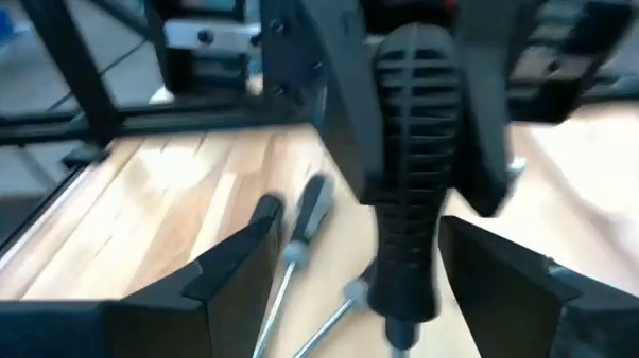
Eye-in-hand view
How far must I translate sideways so my jaws align with the black-handled screwdriver at x=412, y=136? No need to be exact.
Answer: Right 1 cm
wrist camera: gripper needs up or down to point at the black-handled screwdriver at x=412, y=136?
Options: down | up
Answer: up
